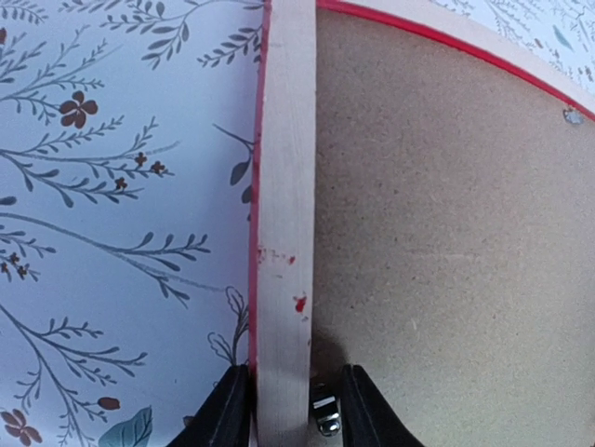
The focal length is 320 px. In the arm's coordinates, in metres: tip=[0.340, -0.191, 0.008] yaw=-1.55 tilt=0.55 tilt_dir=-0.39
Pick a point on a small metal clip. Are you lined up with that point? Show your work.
Small metal clip: pixel (323, 400)
Spot straight below the gripper: (295, 379)
Offset right in the image ≈ 0.010 m
Offset up in the image ≈ -0.009 m
Image right, in the arm's axes = (cos(yaw), sin(yaw)) = (cos(-1.55), sin(-1.55)) = (0.021, -1.000)
Image up, in the arm's axes = (-sin(yaw), cos(yaw)) = (1.000, 0.021)
Move = offset right * image right + offset up * image up = 0.010 * (0.021, -1.000) + (-0.009) * (1.000, 0.021) = (-0.009, -0.010) m
New position = tip + move = (0.340, -0.191) + (-0.009, -0.010) = (0.331, -0.201) m
Length of the move = sqrt((-0.009)^2 + (-0.010)^2) = 0.013 m
Lined up (within 0.02 m)? 0.013 < 0.02, so yes
